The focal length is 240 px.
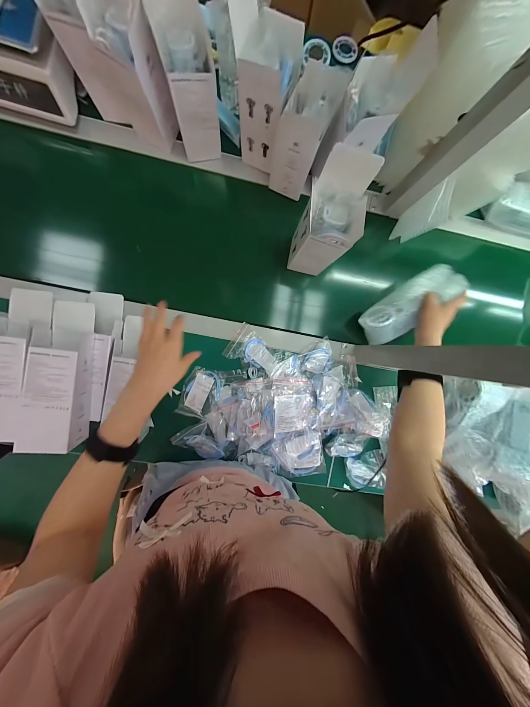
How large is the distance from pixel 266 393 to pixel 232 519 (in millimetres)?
296

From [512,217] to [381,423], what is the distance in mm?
546

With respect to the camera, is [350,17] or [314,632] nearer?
[314,632]

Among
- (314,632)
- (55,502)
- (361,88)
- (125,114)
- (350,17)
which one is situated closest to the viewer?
(314,632)

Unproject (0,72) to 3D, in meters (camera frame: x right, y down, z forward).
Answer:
(-0.447, -0.475, 0.407)

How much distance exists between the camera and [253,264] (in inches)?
30.57

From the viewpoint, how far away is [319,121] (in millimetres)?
349

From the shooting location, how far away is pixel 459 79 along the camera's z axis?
1.092ft

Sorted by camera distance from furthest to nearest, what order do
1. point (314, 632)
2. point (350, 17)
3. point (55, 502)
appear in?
point (350, 17) → point (55, 502) → point (314, 632)

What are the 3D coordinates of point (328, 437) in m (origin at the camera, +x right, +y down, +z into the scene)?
(0.144, 0.190, 0.543)

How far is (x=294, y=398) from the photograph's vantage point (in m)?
0.506

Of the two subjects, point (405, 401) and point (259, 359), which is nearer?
point (405, 401)

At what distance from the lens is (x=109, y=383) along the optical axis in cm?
44.9

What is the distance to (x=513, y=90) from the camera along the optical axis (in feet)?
0.938

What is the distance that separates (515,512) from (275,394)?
0.616m

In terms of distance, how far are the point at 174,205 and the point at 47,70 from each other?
29.1cm

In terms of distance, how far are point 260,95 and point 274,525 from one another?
1.894 ft

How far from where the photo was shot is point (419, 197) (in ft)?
1.582

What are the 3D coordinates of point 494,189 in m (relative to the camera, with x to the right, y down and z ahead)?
(0.429, -0.306, 0.450)

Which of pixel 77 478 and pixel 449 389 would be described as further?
pixel 449 389

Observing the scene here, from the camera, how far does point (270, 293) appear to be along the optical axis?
2.669 feet

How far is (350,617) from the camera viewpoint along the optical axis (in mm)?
154

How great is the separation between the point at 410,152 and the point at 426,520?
57.3 centimetres
